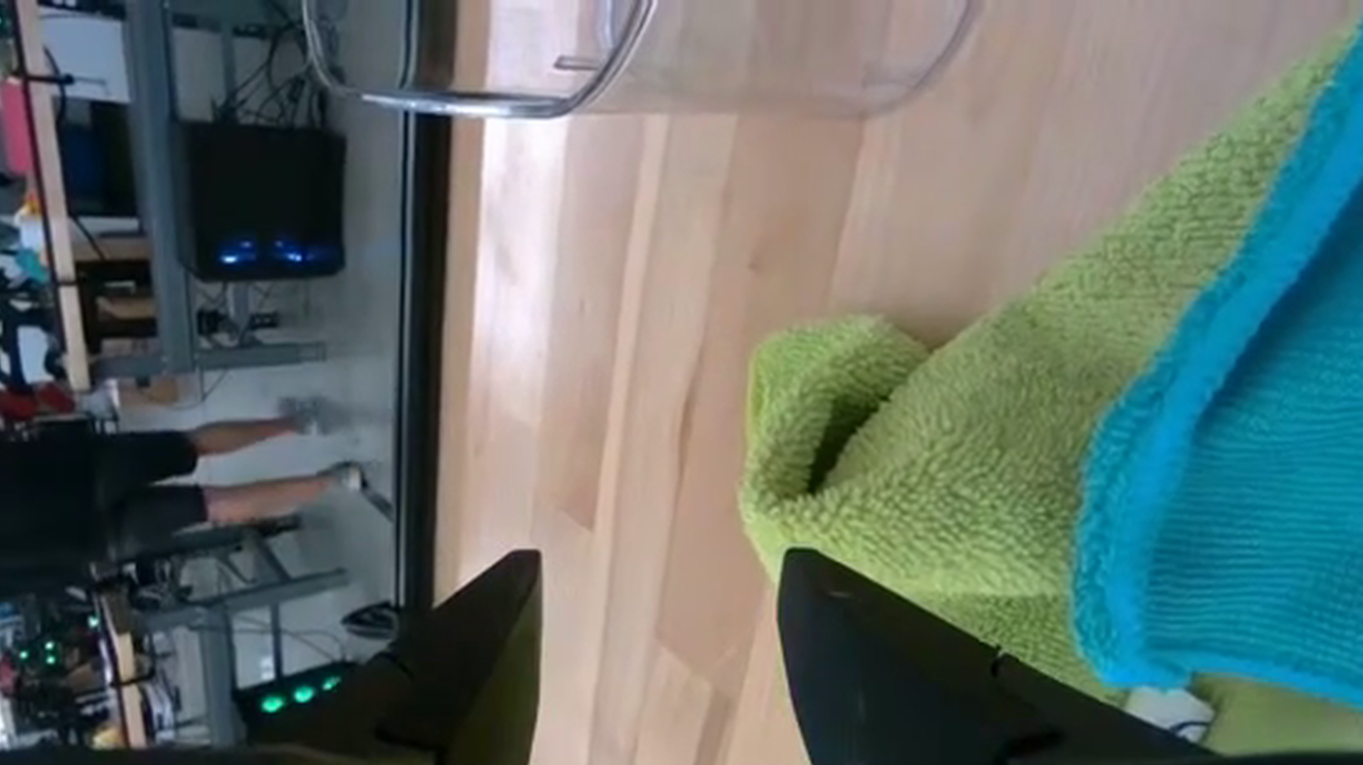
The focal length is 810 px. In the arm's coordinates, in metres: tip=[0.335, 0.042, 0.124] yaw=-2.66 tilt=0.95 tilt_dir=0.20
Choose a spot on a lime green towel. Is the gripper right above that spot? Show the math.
Lime green towel: pixel (955, 452)
Going straight down, the gripper lands at: (921, 536)
Offset right in the picture ≈ 0.001 m
Offset up in the picture ≈ 0.014 m
Picture right, in the arm's axes = (cos(yaw), sin(yaw)) = (cos(-2.66), sin(-2.66)) = (-0.886, -0.463)
Picture up, in the arm's axes = (-sin(yaw), cos(yaw)) = (0.463, -0.886)
Move = offset right × picture right + offset up × picture up = 0.001 × (-0.886, -0.463) + 0.014 × (0.463, -0.886) = (0.006, -0.013) m
Target = tip + move = (0.335, 0.042) + (0.006, -0.013) = (0.341, 0.029) m
Distance to move = √(0.006² + (-0.013)²) = 0.014 m
Lined up (within 0.02 m)? 0.014 < 0.02, so yes
